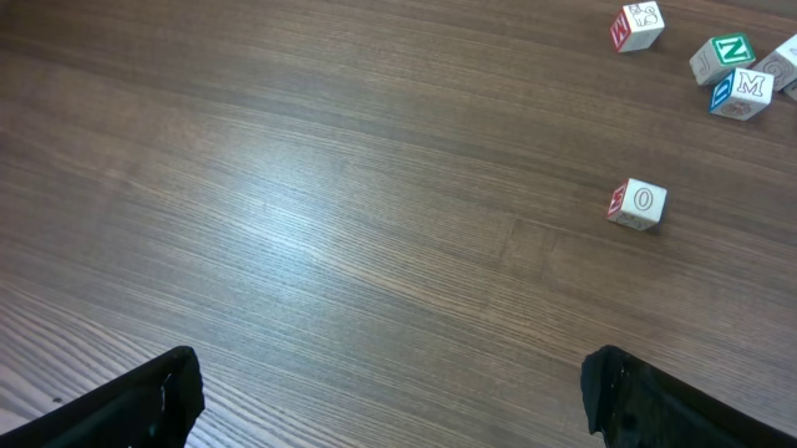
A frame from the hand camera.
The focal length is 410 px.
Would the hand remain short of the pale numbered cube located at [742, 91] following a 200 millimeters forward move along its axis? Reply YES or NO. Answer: YES.
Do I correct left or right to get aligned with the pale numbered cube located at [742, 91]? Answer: Going by the photo, right.
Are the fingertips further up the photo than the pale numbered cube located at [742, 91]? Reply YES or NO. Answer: NO.
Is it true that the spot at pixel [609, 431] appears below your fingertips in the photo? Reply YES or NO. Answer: YES.
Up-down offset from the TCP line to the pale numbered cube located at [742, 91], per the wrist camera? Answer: Go 23 millimeters up.
